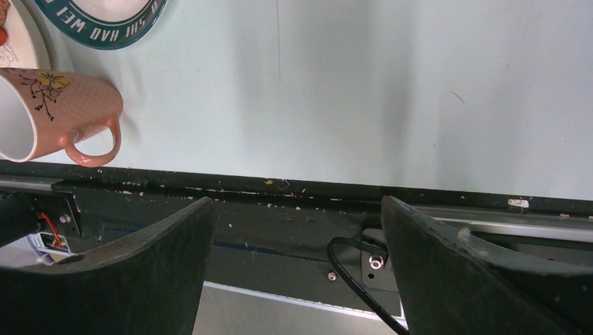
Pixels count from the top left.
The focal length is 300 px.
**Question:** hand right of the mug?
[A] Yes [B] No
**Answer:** [A]

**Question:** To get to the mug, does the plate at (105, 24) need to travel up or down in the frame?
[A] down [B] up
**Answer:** [A]

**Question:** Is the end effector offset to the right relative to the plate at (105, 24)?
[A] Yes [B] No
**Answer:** [A]

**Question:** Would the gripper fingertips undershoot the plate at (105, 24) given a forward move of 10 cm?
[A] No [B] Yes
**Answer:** [B]

